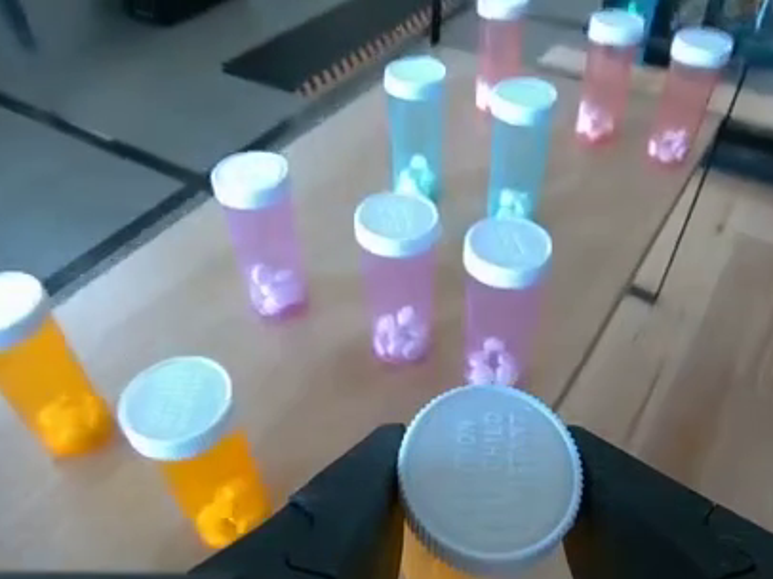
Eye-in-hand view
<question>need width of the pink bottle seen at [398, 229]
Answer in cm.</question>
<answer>Approximately 2.3 cm.</answer>
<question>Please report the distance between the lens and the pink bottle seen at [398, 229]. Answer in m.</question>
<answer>Approximately 0.191 m.</answer>
